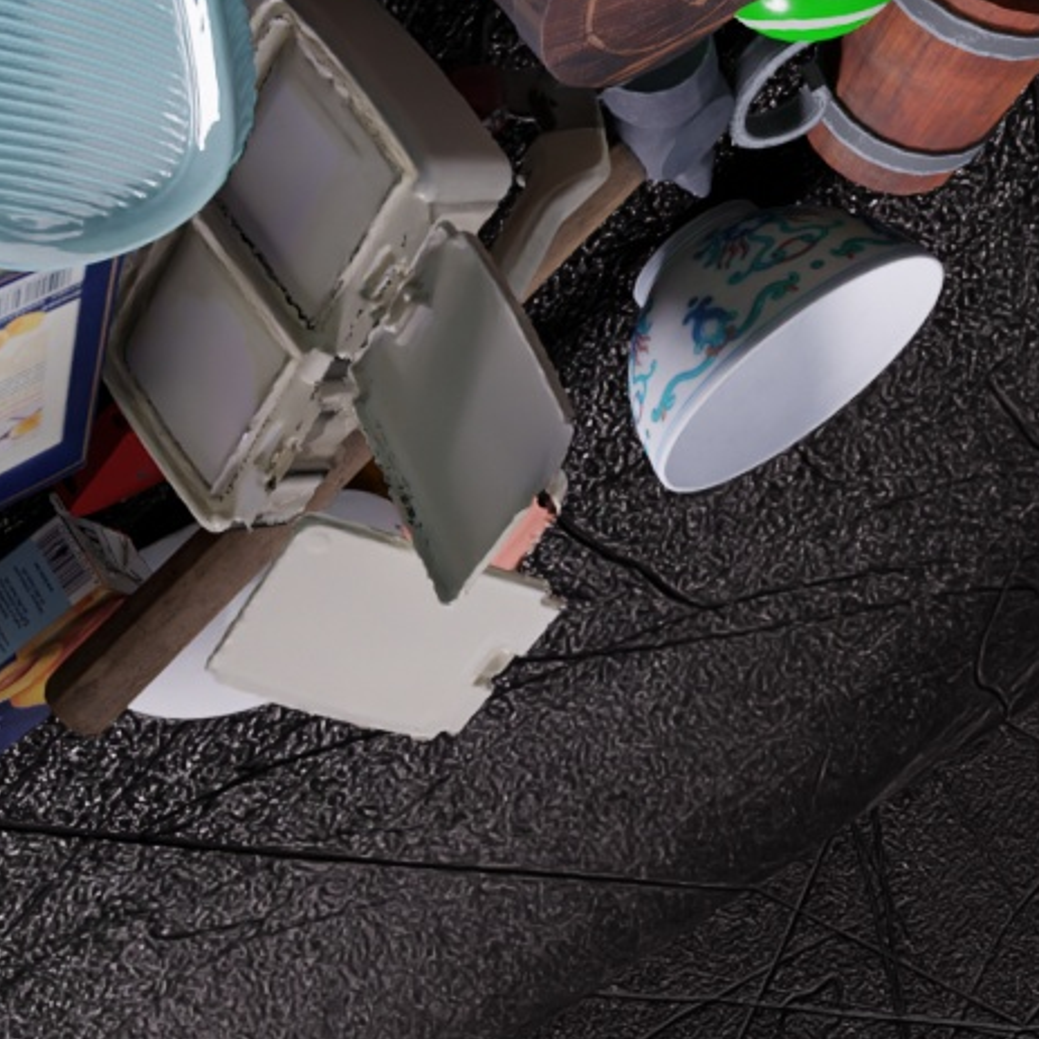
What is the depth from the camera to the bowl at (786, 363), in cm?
86.8
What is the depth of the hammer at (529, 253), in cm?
72.3
